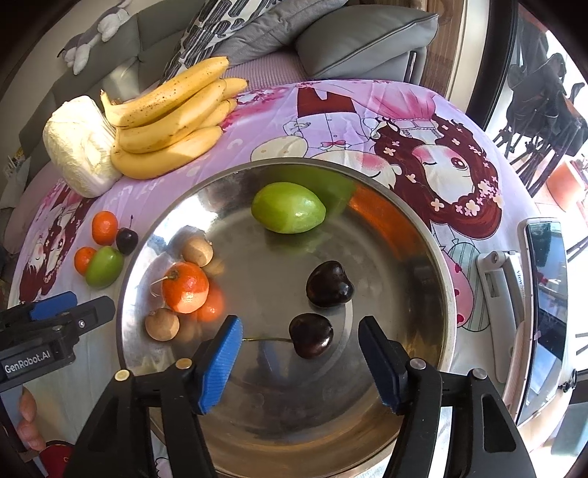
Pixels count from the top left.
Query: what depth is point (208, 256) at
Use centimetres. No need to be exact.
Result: Roughly 16 cm.
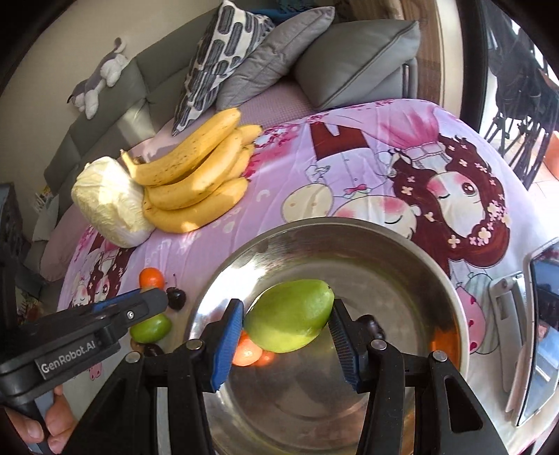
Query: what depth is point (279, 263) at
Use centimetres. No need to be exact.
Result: Roughly 21 cm.
